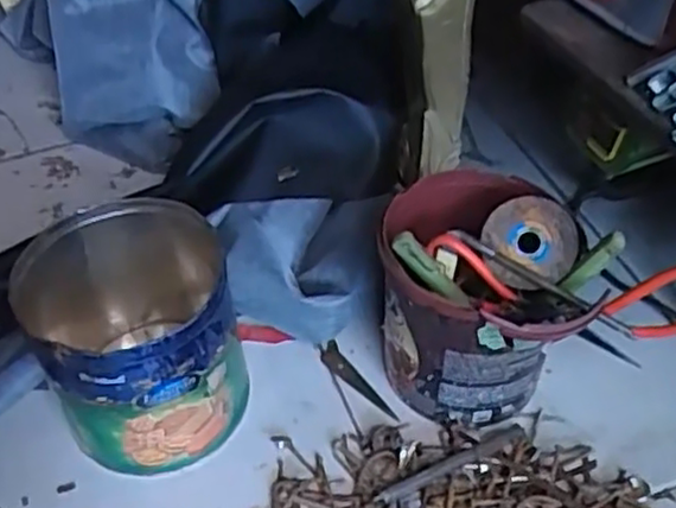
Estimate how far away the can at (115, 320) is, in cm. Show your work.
Edge pixels: (129, 198), (129, 474)
True span ≈ 21.4 cm
Span in pixels = 474 − 198 = 276 px
Focal length ≈ 800 px
Distance = focal length × true span / span in pixels = 800 × 21.4 / 276 = 62.0 cm
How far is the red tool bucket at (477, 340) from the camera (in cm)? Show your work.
Edge pixels: (477, 169), (477, 426)
True span ≈ 20.0 cm
Span in pixels = 426 − 169 = 257 px
Distance = focal length × true span / span in pixels = 800 × 20.0 / 257 = 62.3 cm
